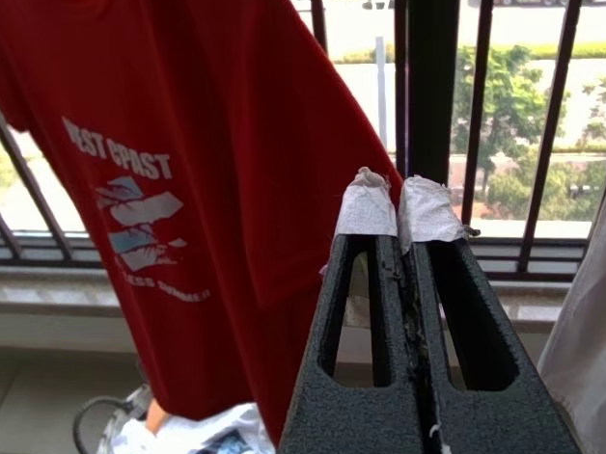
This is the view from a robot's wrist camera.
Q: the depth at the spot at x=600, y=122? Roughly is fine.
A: Approximately 97 cm.
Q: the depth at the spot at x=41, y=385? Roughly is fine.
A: Approximately 143 cm.
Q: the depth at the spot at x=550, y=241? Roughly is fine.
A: Approximately 113 cm.
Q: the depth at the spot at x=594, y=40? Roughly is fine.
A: Approximately 87 cm.
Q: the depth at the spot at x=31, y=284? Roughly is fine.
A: Approximately 141 cm.
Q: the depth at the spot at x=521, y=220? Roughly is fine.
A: Approximately 112 cm.
